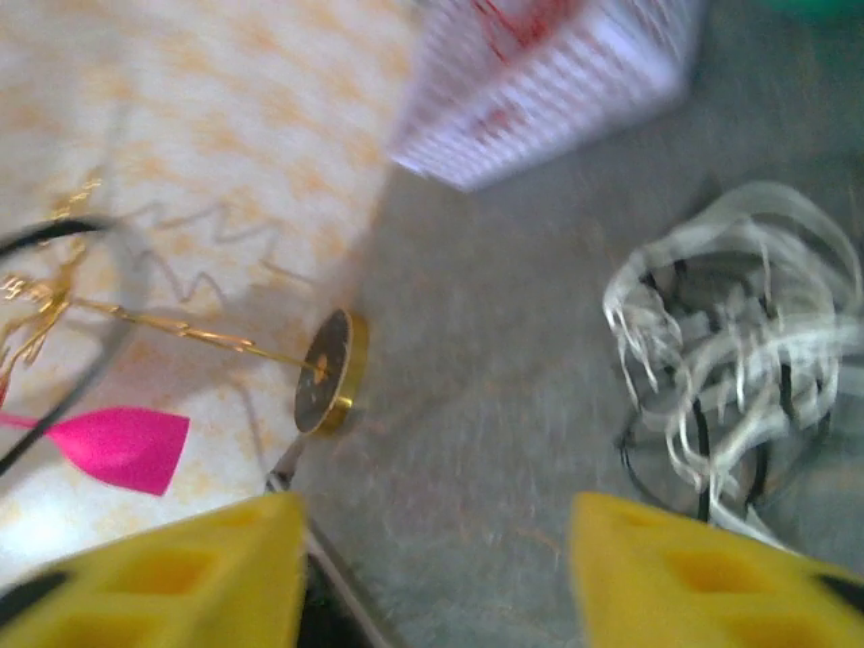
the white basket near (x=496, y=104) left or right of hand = right
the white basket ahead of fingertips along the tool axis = 12 in
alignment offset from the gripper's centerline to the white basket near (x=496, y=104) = 2 in right, 2 in up
